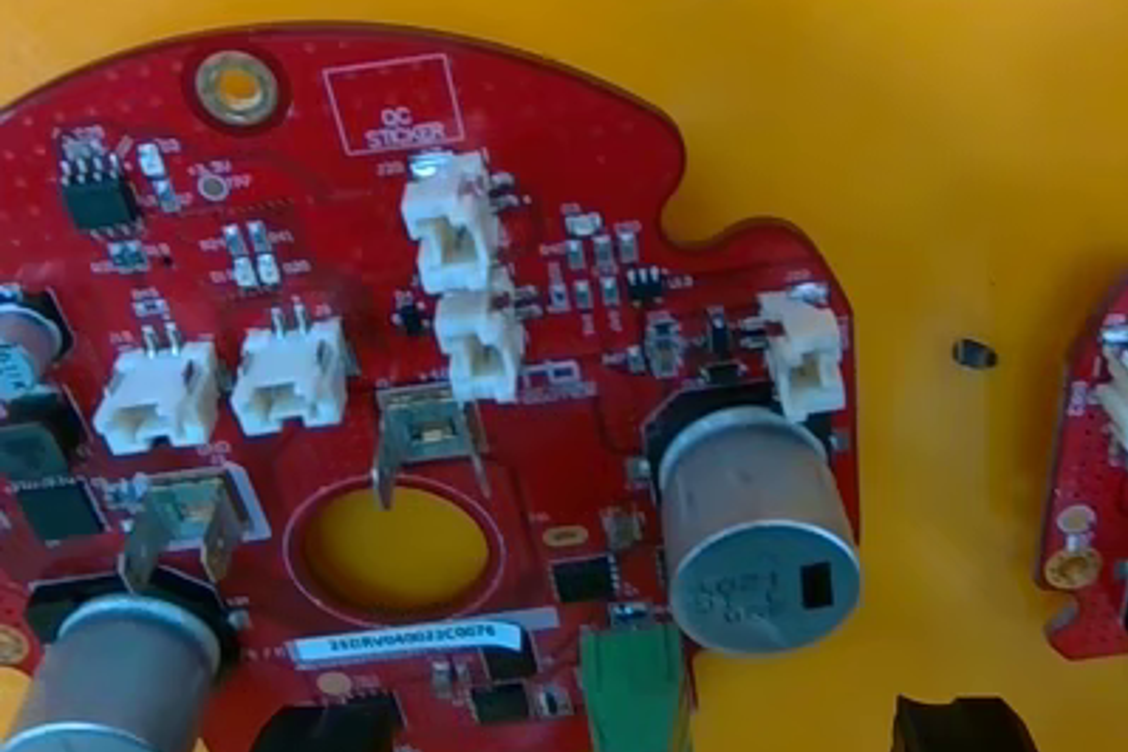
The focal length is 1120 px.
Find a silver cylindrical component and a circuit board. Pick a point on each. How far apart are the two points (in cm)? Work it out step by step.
Silver cylindrical component: at (756, 532), depth ≈ 9.0 cm
Circuit board: at (219, 219), depth ≈ 9.0 cm
Difference across the image ≈ 5.0 cm
Depth difference = 9.0 - 9.0 = 0.0 cm
Straight-line distance = sqrt(difference across the image^2 + depth difference^2) = sqrt(5.0^2 + 0.0^2) = 5.0 cm
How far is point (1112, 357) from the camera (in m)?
0.098
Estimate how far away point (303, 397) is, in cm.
9.0
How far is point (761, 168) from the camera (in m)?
0.104
